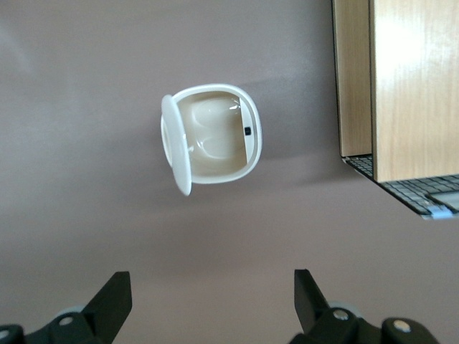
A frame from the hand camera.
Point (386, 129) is 16.2 centimetres above the table.
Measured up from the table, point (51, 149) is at 0.0 centimetres.
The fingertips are 36.2 centimetres off the table.
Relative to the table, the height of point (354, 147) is 1.8 centimetres.
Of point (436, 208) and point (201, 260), point (201, 260) is lower.
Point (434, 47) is 16.2 centimetres above the table.
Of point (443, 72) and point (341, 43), point (341, 43) is lower.
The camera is 49.7 centimetres above the table.
